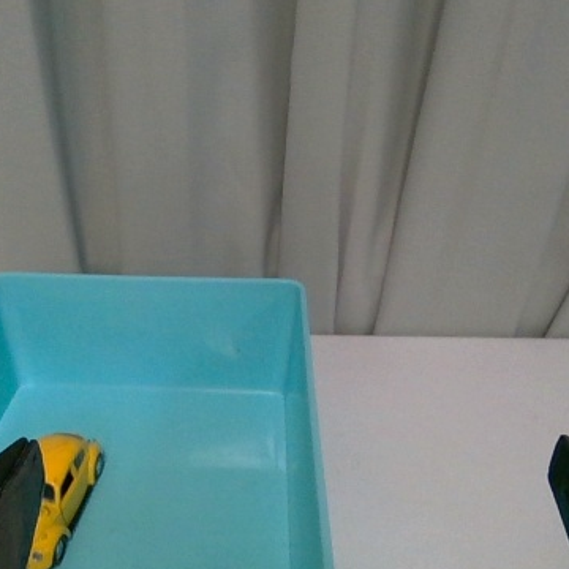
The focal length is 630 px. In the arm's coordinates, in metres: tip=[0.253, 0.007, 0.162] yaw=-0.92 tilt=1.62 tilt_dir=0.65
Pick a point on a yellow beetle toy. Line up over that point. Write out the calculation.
Yellow beetle toy: pixel (64, 495)
Going straight down, the gripper lands: below the picture
Offset right in the picture ≈ -0.101 m
Offset up in the picture ≈ 0.195 m
Picture right, in the arm's axes = (cos(yaw), sin(yaw)) = (cos(-0.92), sin(-0.92)) = (0.606, -0.796)
Picture up, in the arm's axes = (-sin(yaw), cos(yaw)) = (0.796, 0.606)
Move = offset right × picture right + offset up × picture up = -0.101 × (0.606, -0.796) + 0.195 × (0.796, 0.606) = (0.094, 0.199) m
Goal = tip + move = (0.253, 0.007) + (0.094, 0.199) = (0.347, 0.206) m
Distance to move = √(0.094² + 0.199²) = 0.220 m
Lined up before moving (within 0.02 m)? 0.220 ≥ 0.02, so no
